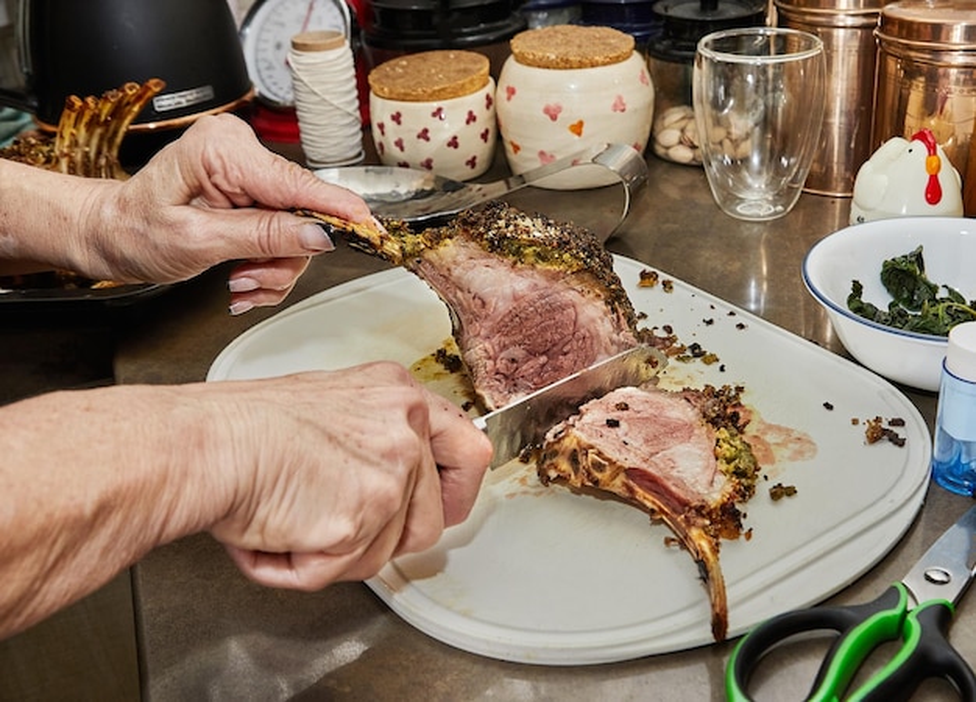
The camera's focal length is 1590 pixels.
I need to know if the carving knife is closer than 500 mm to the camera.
No
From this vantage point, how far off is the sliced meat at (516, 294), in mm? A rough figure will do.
821 mm
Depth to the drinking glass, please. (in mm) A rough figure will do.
962 mm
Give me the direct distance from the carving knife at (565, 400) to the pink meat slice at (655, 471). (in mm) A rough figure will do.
65 mm
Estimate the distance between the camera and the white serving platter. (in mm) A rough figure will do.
722 mm
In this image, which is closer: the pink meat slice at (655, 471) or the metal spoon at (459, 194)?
The pink meat slice
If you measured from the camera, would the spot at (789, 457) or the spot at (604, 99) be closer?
The spot at (789, 457)
